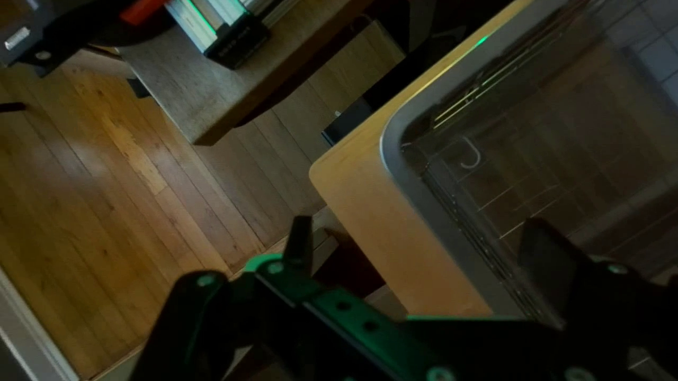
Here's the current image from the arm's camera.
Nearer to camera: the spot at x=400, y=314, or the spot at x=159, y=154? -> the spot at x=400, y=314
What is the distance between the camera and the spot at x=132, y=194? -> 122 centimeters
I need to know: is the spot at x=62, y=103 over 57 centimeters from the camera? Reply YES or NO. -> YES
From this vantage point, how far off is the spot at x=268, y=233? -> 117 centimeters
What depth does the camera see the spot at x=48, y=218 at? -> 128 centimeters
Not the pixel distance, the real one: how far is the spot at x=132, y=194 from the spot at x=400, y=314? -> 99 centimeters
